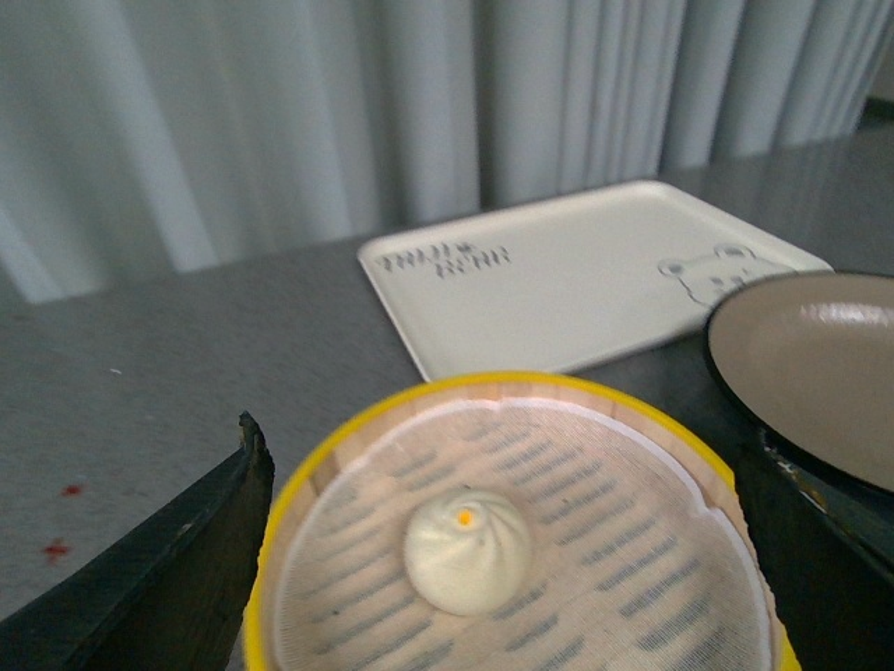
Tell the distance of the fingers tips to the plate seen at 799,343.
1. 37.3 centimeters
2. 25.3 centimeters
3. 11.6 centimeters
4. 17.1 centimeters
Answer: 1
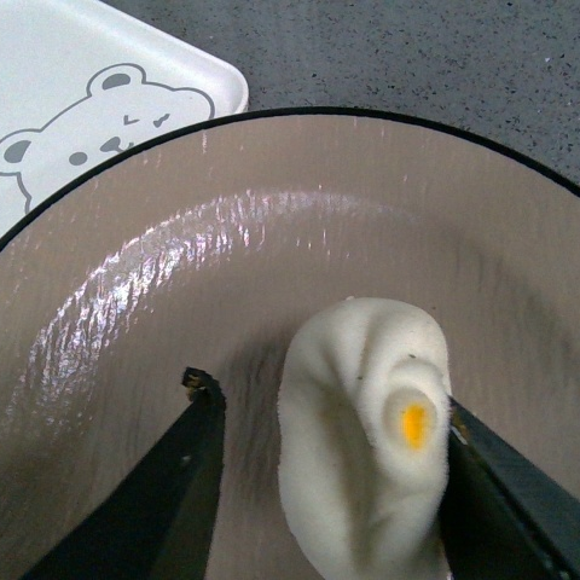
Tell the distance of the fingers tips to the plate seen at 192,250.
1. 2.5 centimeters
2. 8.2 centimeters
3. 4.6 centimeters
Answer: 2
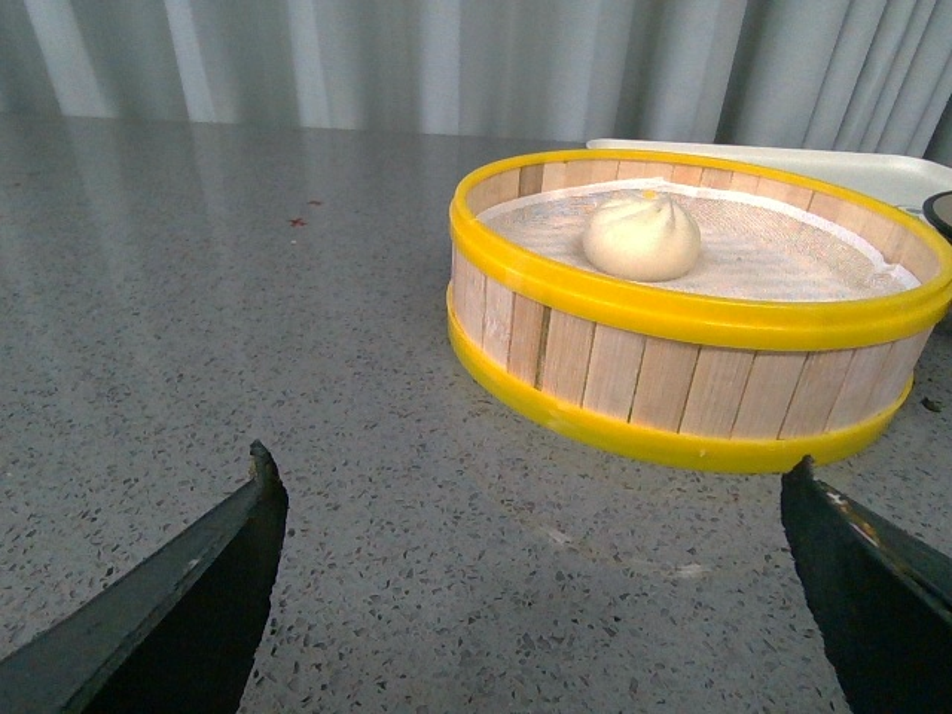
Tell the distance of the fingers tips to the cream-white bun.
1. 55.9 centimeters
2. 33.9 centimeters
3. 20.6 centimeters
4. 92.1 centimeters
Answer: 3
